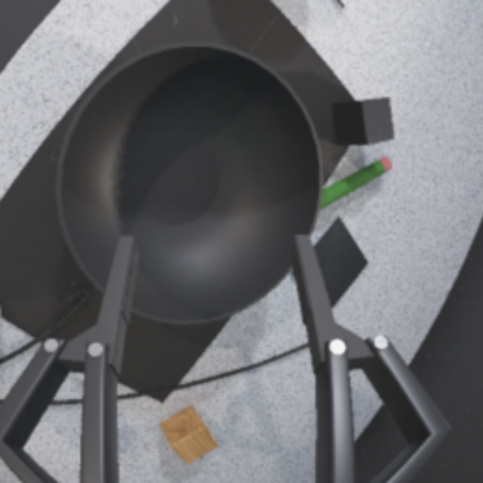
Q1. How far to the left or right of where the gripper is pointing is the block seen at [189, 435]?
A1. 0.7 inches left.

Q2. Is the marker to your left, gripper-wise? Write 1 for yes and 0 for no.
A2. 0

Q3. Which direction and how far sideways to align the fingertips with the tile seen at [338, 260]?
A3. 5.3 inches right.

Q4. How far is the bowl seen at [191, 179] in front of your fingers, counting only the gripper's forward direction?
A4. 5.2 inches.

Q5. How far from the camera would you say the cube seen at [364, 122] is?
A5. 12.1 inches.

